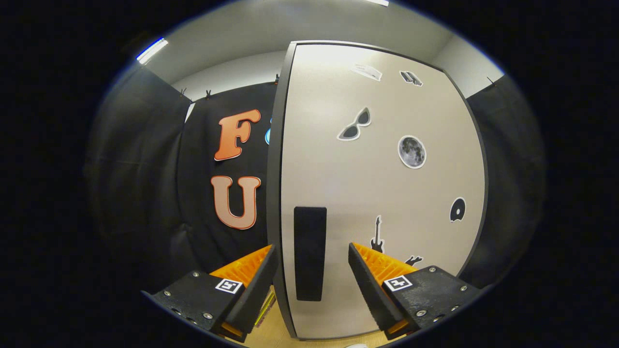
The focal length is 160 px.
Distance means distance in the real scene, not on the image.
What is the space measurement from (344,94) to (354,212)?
0.16 m

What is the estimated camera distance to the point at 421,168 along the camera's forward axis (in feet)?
0.51

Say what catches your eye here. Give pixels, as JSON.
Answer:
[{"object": "pale wooden floor", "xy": [271, 333]}, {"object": "bright strip light", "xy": [152, 50]}, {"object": "white ceiling", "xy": [290, 24]}]

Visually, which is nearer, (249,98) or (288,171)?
(288,171)

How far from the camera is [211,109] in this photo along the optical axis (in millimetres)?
761

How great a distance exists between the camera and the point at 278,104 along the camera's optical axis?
0.541ft

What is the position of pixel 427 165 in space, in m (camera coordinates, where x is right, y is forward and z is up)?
(0.137, 0.155, 0.021)

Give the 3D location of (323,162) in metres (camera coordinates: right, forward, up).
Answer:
(0.010, 0.158, 0.021)

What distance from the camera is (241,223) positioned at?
2.178 feet

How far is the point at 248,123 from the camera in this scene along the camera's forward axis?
0.71 metres

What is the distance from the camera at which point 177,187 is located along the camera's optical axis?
661mm

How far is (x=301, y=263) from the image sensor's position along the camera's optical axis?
144mm

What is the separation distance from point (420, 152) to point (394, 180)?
5.6 cm

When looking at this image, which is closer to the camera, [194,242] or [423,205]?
[423,205]

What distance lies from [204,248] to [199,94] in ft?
4.08

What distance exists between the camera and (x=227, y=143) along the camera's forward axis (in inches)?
27.96

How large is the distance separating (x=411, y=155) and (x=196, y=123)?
1115mm

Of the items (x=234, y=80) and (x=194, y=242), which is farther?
(x=234, y=80)
